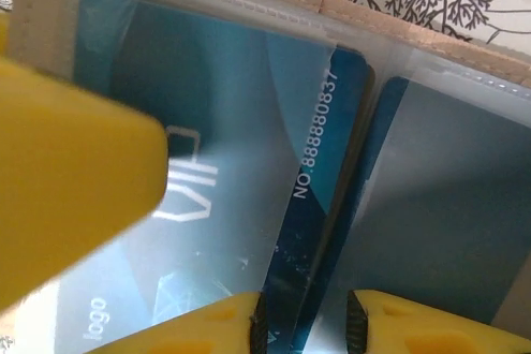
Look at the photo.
finger alignment to the blue card at (227,172) - Left: 0.017 m; up: 0.031 m.
axial distance tip to the blue card at (227,172) - 0.008 m.
